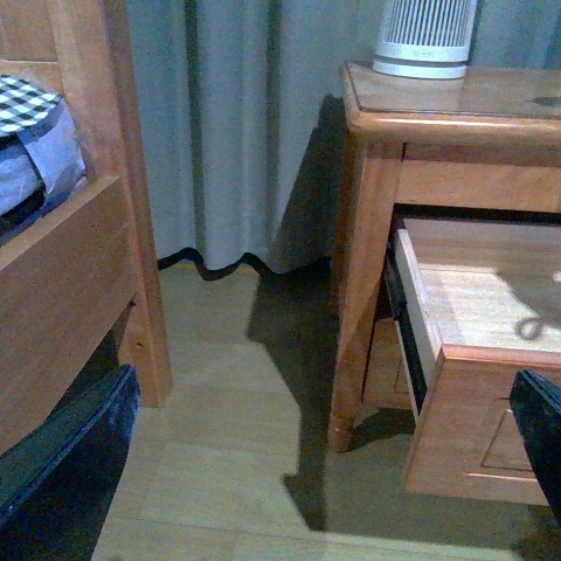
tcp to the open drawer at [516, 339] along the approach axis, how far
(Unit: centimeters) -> approximately 21.5 cm
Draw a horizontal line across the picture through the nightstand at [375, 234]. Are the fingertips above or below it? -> below
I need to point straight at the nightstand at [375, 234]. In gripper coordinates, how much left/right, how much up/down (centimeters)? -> 8.7 cm to the right, 12.1 cm down
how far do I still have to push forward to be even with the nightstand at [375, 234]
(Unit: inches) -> approximately 14.1 in
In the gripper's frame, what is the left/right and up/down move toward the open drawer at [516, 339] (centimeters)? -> 17.4 cm to the right, 14.7 cm down
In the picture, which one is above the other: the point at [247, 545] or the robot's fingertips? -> the robot's fingertips
